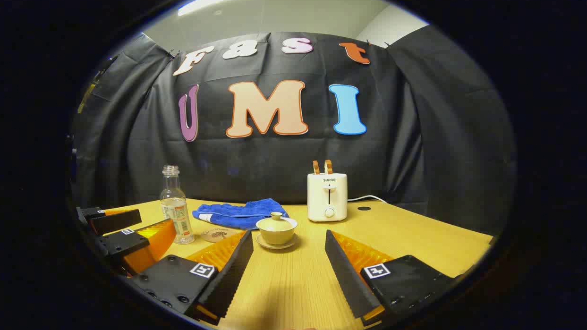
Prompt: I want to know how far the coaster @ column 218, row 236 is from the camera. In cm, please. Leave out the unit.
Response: 31.8

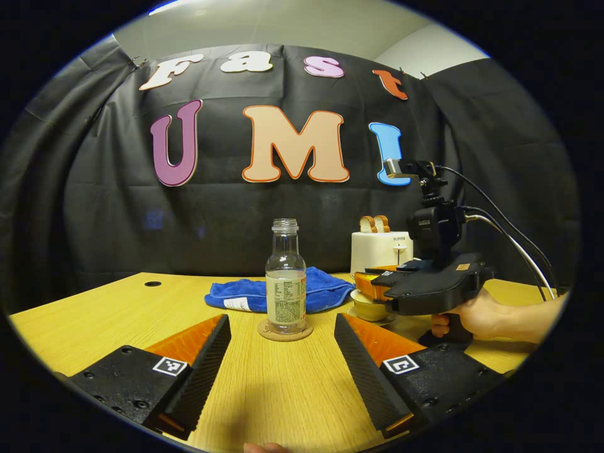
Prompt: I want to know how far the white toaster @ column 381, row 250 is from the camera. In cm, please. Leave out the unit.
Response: 45.6

